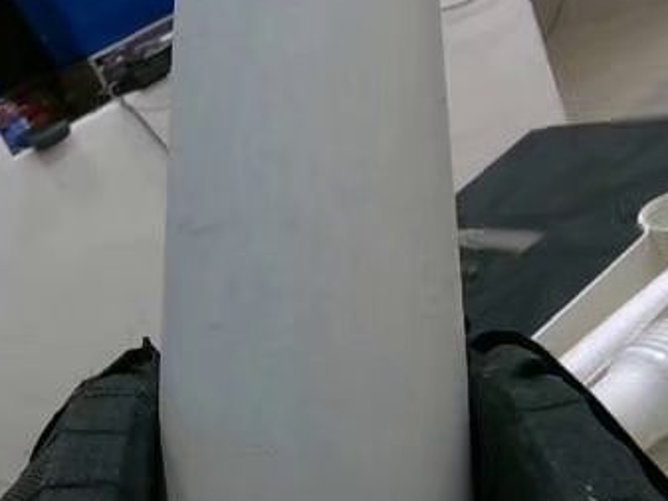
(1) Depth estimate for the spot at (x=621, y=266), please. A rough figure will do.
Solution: It's about 53 cm away.
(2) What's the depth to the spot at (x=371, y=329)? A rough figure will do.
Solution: 8 cm, roughly.
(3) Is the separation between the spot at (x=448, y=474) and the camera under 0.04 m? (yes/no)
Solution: no
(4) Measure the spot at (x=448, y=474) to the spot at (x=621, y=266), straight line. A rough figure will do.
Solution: Roughly 48 cm.
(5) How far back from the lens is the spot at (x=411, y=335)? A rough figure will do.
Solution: Somewhere near 8 cm.
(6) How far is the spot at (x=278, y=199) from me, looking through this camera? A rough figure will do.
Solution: Somewhere near 8 cm.
